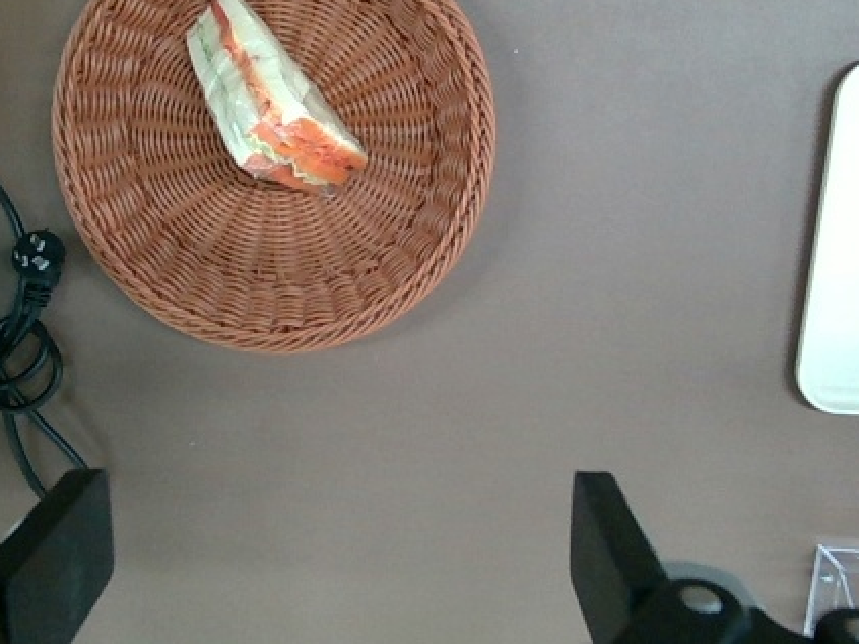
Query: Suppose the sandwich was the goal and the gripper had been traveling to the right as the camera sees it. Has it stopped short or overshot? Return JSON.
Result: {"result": "overshot"}
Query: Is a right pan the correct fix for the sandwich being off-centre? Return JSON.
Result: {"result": "no"}
